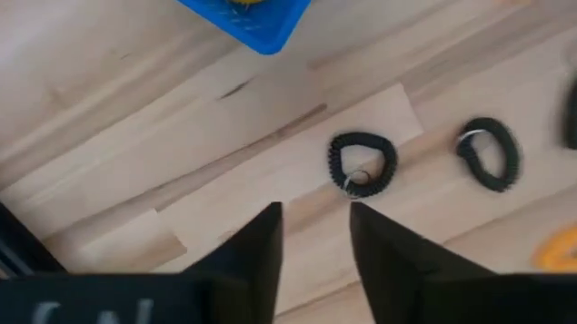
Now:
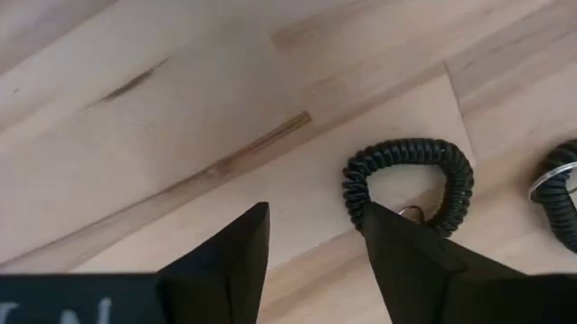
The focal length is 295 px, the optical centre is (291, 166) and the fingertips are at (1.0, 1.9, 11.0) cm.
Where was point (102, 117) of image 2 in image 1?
[218, 107]
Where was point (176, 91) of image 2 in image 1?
[257, 93]
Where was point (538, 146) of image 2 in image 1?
[459, 122]
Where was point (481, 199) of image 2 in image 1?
[426, 154]
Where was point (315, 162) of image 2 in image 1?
[325, 133]
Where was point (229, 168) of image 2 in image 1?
[282, 133]
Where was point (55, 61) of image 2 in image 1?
[201, 79]
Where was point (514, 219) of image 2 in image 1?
[450, 168]
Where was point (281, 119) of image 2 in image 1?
[310, 107]
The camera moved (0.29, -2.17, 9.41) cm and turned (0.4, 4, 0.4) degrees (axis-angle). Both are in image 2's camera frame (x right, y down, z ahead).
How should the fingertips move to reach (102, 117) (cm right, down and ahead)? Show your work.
Match in image 1: (218, 107)
Lens distortion: small
Corrected for the turn = (218, 107) rotated by (-0.4, -4, -0.4) degrees = (195, 109)
Shift in x = 195 - 102 = 93 px
Pixels from centre = 195 - 291 = -96 px
Depth = (focal length × move right - pixels from centre × move ahead) / shift = (295 × 0.29 - (-96) × 9.41) / 93 = (85.55 - (-903.36)) / 93 = 988.91 / 93 = 10.6 cm
Right of the camera = (x - centre x) × depth / focal length = (102 - 291) × 10.6 / 295 = -6.8 cm
Down from the camera = (y - centre y) × depth / focal length = (117 - 166) × 10.6 / 295 = -1.8 cm
From the fingertips = (right, down, depth) - fingertips = (-6.8, -1.8, 10.6) - (1.0, 1.9, 11.0) = (-7.8, -3.7, -0.4) cm
Would closing now pinch that exact spot? no
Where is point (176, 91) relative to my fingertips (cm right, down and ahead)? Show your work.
Match in image 1: (257, 93)
Lens distortion: small
Corrected for the turn = (257, 93) rotated by (-0.4, -4, -0.4) degrees = (235, 95)
Shift in x = 235 - 176 = 59 px
Pixels from centre = 235 - 291 = -56 px
Depth = (focal length × move right - pixels from centre × move ahead) / shift = (295 × 0.29 - (-56) × 9.41) / 59 = (85.55 - (-526.96)) / 59 = 612.51 / 59 = 10.4 cm
Right of the camera = (x - centre x) × depth / focal length = (176 - 291) × 10.4 / 295 = -4.1 cm
Down from the camera = (y - centre y) × depth / focal length = (91 - 166) × 10.4 / 295 = -2.6 cm
From the fingertips = (right, down, depth) - fingertips = (-4.1, -2.6, 10.4) - (1.0, 1.9, 11.0) = (-5.1, -4.5, -0.6) cm
Would closing now pinch that exact spot? no
